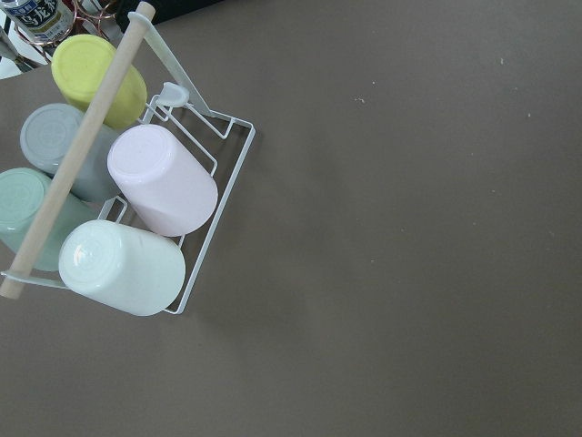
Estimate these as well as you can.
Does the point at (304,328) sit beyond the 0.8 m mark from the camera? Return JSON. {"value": false}
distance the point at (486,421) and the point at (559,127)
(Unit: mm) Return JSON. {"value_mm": 317}
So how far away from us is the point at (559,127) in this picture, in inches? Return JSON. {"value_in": 18.1}
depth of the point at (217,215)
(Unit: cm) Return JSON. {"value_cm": 47.6}
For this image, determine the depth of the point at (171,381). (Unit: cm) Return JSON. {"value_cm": 44.4}
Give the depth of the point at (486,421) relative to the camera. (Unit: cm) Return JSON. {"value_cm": 40.3}
